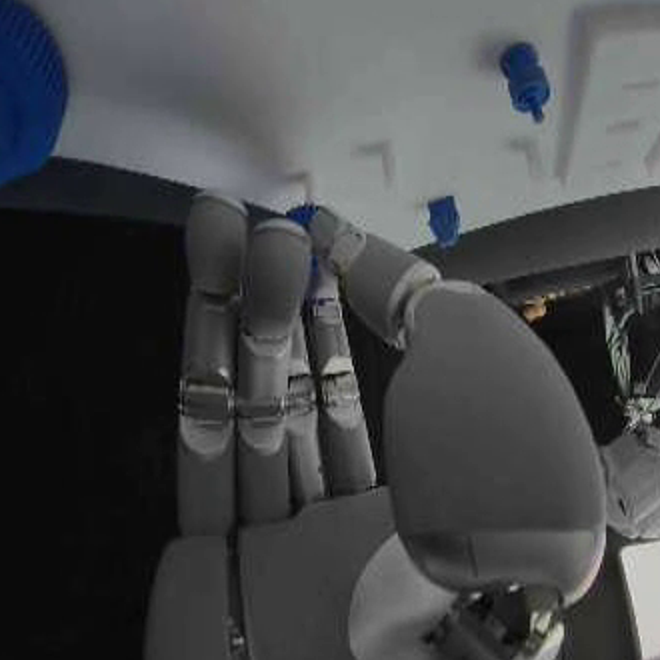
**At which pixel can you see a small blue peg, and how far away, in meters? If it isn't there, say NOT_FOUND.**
column 523, row 75, 0.056 meters

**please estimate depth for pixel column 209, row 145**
roughly 0.097 meters

